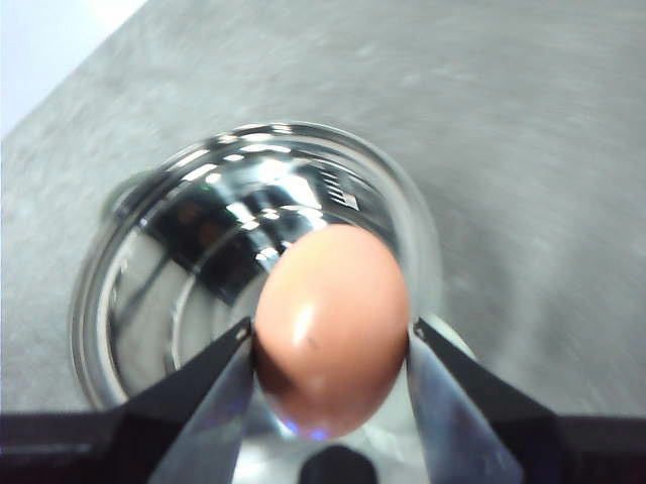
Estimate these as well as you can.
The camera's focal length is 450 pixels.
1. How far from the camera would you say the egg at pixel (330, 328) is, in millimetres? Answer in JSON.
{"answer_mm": 106}
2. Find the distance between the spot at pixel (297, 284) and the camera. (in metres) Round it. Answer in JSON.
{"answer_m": 0.11}
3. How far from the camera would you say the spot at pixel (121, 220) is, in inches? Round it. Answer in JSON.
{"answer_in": 14}
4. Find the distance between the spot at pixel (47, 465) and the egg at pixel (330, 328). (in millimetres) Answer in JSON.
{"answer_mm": 62}
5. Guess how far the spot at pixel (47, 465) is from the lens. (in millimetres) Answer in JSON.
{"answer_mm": 53}
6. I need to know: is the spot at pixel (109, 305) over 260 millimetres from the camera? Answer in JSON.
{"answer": true}
